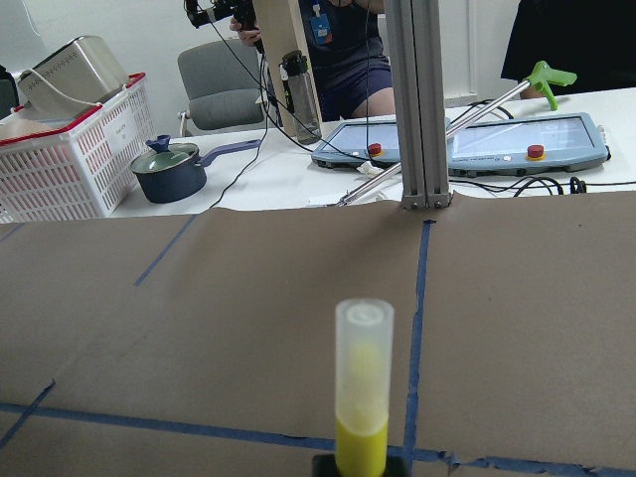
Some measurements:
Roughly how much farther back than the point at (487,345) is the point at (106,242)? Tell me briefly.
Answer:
About 339 millimeters.
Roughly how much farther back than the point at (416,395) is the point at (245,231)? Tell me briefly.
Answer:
About 310 millimeters.
